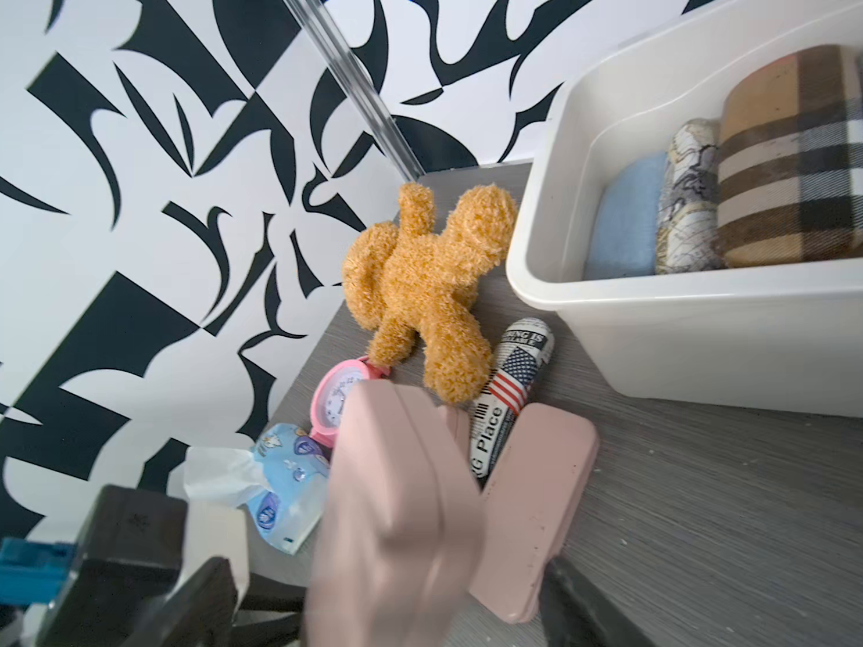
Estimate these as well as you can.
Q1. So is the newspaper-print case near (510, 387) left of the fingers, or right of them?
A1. Right for the newspaper-print case near (510, 387).

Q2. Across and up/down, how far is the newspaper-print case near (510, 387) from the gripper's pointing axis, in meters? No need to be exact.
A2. Go 0.11 meters to the right and 0.11 meters down.

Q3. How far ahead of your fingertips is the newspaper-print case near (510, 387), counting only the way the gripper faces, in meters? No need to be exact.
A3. About 0.26 meters along the axis.

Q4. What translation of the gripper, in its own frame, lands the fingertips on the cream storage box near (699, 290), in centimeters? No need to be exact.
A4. Using the gripper's own axes, the move from the fingertips to the cream storage box near (699, 290) is 14 centimeters to the right, 3 centimeters up and 11 centimeters forward.

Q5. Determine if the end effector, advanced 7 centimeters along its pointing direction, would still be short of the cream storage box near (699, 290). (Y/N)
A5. Y

